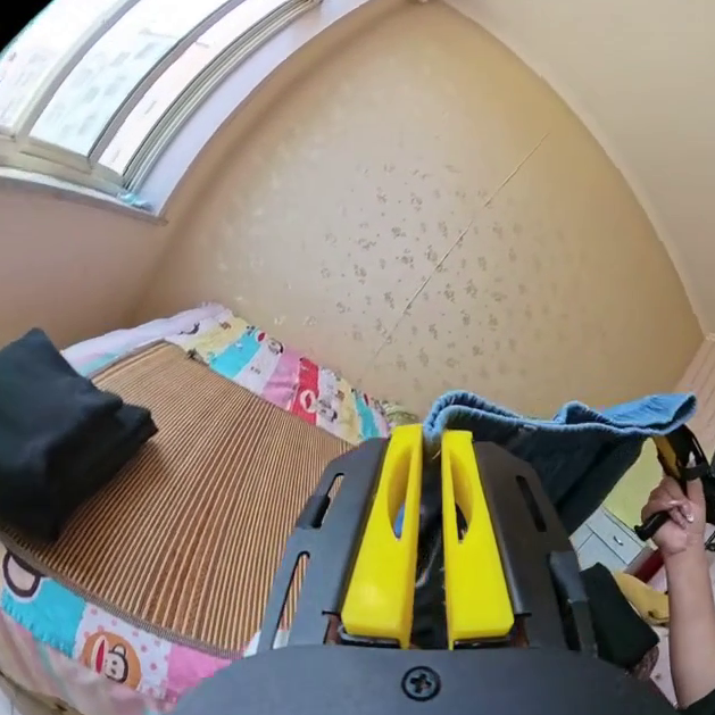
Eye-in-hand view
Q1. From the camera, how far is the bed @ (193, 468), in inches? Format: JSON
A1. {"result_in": 21.6}

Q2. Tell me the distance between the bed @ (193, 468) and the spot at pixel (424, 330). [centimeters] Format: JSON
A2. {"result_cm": 138.9}

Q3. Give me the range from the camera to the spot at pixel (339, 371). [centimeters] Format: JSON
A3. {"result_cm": 172.6}

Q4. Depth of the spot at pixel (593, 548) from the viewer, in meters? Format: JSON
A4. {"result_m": 1.543}

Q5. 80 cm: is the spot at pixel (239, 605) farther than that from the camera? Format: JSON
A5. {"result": false}

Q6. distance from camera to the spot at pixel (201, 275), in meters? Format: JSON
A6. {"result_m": 1.583}

